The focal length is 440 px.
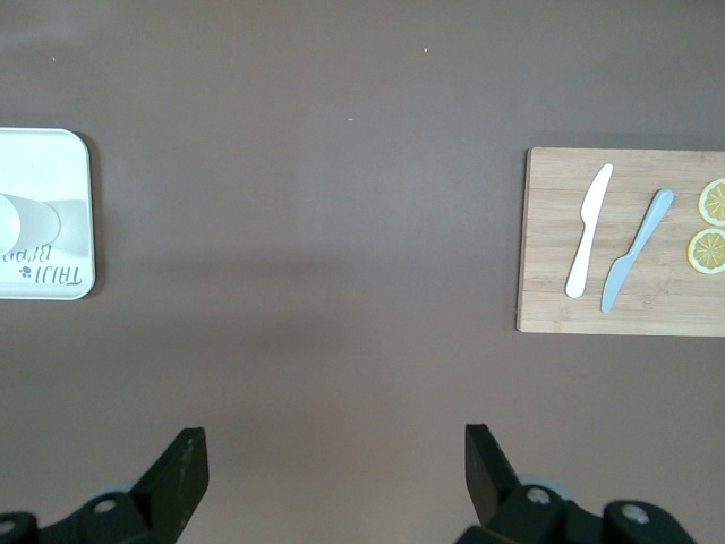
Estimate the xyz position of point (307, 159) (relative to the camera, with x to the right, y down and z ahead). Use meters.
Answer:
(-0.074, -0.147, 0.563)

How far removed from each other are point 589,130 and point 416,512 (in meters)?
0.567

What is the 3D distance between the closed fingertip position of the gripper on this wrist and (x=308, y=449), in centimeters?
48.4

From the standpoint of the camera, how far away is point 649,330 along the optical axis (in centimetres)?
57.2

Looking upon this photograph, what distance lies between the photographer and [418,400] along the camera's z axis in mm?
598

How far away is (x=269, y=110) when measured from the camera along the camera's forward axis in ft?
1.823

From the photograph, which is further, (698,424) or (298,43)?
(698,424)

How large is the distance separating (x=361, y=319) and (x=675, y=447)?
47.2 cm

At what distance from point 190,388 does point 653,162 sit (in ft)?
2.202

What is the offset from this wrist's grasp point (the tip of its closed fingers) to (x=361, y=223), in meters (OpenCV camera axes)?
(0.006, -0.125, 0.408)

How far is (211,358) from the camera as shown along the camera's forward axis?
59.3 centimetres

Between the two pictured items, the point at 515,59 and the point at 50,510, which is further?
the point at 50,510

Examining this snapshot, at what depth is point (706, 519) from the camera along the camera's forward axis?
0.614 m

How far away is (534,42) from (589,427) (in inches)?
20.28

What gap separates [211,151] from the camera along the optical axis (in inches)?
22.11

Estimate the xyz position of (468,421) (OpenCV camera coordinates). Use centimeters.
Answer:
(14.2, 20.2, 60.1)

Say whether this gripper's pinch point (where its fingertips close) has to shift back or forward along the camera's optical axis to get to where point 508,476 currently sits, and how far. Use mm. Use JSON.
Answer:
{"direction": "back", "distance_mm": 49}

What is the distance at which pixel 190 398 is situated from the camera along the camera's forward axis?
1.966 feet

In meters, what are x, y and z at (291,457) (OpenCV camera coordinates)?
(-0.102, 0.255, 0.608)

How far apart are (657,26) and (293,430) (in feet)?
2.297

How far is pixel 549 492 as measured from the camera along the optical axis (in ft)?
0.342

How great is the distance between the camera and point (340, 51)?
0.547 m

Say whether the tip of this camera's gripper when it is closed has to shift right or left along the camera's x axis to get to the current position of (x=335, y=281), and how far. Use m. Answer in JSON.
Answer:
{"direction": "left", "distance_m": 0.028}

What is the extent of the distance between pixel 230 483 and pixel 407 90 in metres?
0.584
